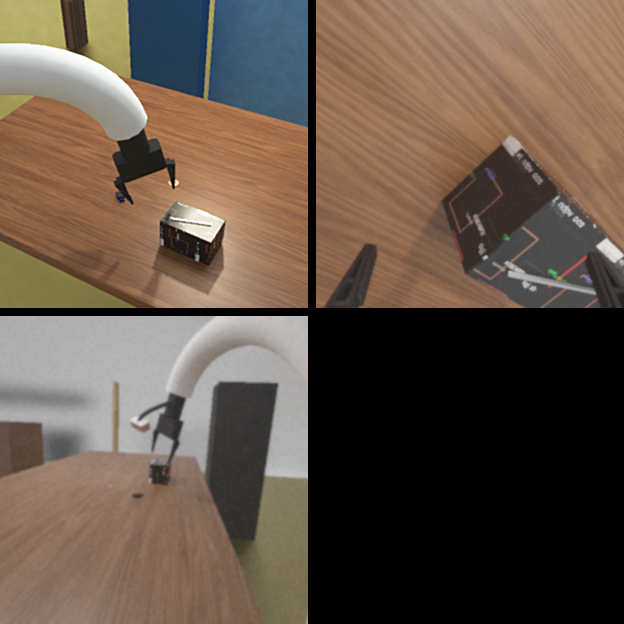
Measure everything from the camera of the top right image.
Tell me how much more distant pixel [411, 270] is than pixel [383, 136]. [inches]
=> by 2.3 inches
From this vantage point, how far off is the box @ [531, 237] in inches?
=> Roughly 6.9 inches from the viewpoint.
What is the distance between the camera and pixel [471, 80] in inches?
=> 7.9 inches.
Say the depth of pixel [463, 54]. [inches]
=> The camera is 7.5 inches from pixel [463, 54].
